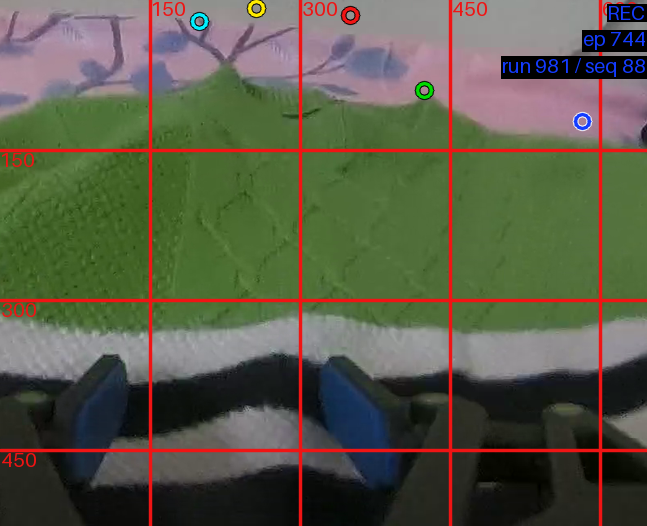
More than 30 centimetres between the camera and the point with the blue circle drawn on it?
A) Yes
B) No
A
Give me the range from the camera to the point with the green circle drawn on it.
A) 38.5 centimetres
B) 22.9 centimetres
A
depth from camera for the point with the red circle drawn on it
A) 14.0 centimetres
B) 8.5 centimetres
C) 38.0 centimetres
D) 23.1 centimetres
C
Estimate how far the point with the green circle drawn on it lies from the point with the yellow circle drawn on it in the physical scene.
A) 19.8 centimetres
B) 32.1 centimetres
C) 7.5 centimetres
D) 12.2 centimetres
D
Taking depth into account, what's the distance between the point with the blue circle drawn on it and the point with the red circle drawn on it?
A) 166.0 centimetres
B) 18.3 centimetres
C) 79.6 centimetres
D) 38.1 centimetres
B
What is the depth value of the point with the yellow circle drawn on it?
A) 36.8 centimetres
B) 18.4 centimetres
A
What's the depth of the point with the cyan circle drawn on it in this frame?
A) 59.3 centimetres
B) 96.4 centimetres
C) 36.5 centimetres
C
